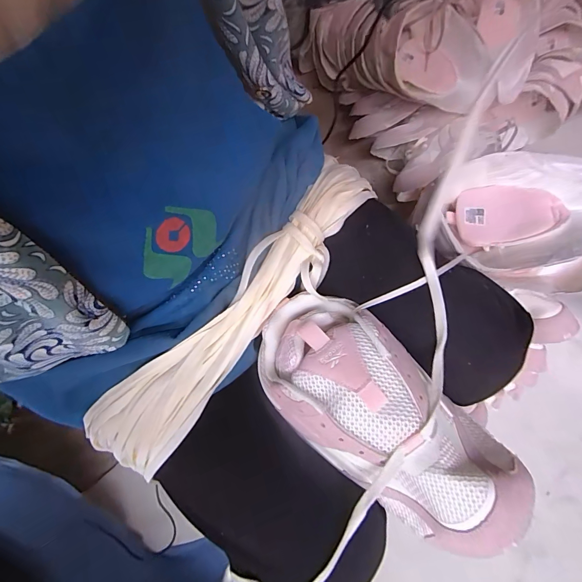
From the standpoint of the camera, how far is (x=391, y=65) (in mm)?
650

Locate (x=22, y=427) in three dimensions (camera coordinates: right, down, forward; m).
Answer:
(-0.524, 0.266, 0.694)

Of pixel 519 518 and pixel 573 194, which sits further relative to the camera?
pixel 573 194

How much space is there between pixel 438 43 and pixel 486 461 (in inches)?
28.83

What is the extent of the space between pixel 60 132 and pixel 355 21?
69.3 centimetres

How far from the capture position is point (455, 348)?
290mm

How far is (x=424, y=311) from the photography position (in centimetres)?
30.3

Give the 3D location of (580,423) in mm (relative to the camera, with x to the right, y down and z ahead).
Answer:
(559, 256, 687)

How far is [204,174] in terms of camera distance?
0.259 m

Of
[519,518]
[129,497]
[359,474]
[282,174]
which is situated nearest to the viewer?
[519,518]

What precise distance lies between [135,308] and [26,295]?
0.321 ft

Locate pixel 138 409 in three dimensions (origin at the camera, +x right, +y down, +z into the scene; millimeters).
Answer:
(-126, 98, 293)

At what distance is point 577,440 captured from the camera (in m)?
0.678

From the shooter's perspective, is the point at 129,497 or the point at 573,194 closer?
the point at 573,194

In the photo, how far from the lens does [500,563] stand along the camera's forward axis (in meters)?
0.625

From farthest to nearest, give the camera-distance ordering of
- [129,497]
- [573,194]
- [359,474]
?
[129,497]
[573,194]
[359,474]

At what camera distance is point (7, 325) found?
0.727ft

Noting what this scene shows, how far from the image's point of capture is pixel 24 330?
23.5 cm

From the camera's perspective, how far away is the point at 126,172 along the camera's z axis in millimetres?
220

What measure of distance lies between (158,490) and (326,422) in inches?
20.95

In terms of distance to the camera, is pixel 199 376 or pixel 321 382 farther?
pixel 199 376

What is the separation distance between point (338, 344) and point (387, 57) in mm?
613

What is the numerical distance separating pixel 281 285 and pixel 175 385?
4.87 inches
